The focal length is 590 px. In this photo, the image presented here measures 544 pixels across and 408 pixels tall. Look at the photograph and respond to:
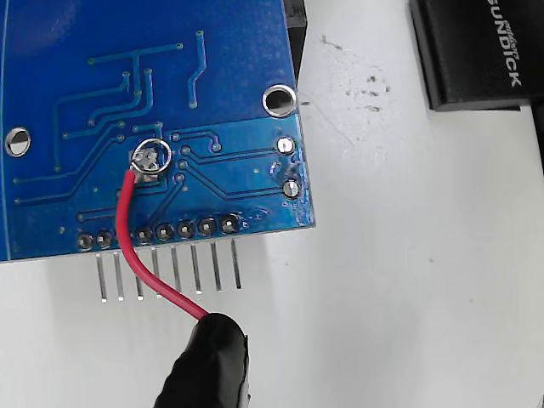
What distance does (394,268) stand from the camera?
21.8 cm

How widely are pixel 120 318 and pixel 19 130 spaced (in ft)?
0.319

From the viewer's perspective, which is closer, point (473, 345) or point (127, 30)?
point (127, 30)

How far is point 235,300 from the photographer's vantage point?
0.215 metres

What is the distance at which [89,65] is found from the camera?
14.2cm

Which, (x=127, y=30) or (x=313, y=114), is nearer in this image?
(x=127, y=30)

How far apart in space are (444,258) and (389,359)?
0.145ft

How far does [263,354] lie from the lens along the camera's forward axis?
8.41 inches

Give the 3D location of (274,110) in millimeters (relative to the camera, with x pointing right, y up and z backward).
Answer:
(-3, 24, -143)

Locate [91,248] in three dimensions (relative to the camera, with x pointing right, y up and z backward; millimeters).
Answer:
(-48, -10, -137)

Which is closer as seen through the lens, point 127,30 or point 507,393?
point 127,30

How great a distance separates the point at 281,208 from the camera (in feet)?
0.459

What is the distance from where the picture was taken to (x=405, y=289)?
217 mm

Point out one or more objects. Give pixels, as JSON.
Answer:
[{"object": "ring terminal", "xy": [154, 155]}]

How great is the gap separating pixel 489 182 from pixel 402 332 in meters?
0.069

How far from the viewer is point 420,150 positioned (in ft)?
0.731

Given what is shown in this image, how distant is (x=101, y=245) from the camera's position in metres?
0.137

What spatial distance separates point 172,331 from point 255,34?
12.0 centimetres
